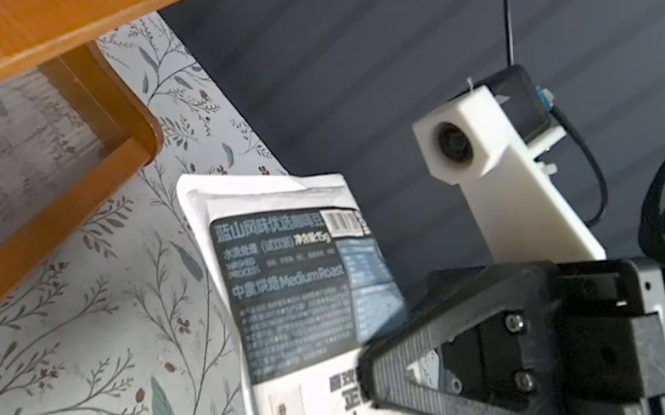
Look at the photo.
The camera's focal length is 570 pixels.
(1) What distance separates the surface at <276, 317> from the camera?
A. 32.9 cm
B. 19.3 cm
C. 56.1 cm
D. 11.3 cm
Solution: B. 19.3 cm
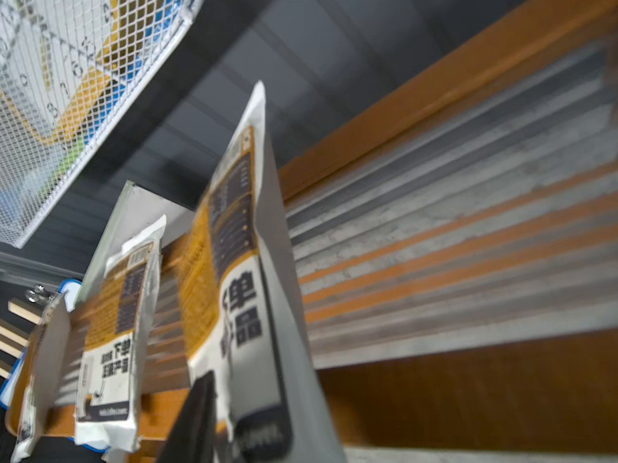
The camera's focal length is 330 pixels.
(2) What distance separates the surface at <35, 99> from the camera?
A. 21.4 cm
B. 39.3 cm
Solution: A. 21.4 cm
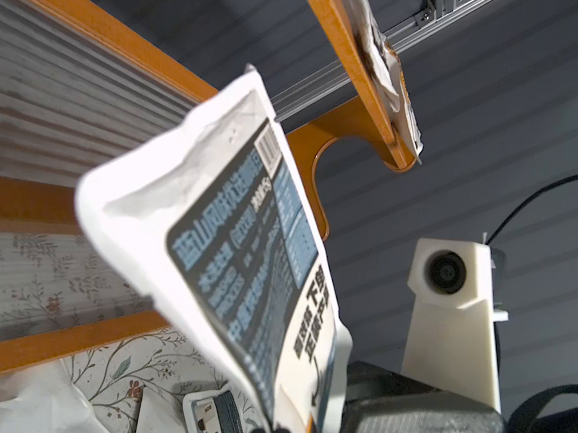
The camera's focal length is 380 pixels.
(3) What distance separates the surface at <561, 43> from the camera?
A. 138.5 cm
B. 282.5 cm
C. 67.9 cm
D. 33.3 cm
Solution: C. 67.9 cm
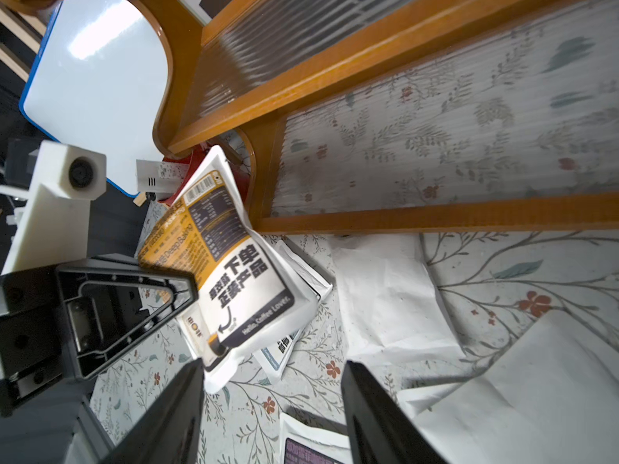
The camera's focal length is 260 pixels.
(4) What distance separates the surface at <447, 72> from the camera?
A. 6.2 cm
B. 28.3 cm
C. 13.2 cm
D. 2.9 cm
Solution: B. 28.3 cm
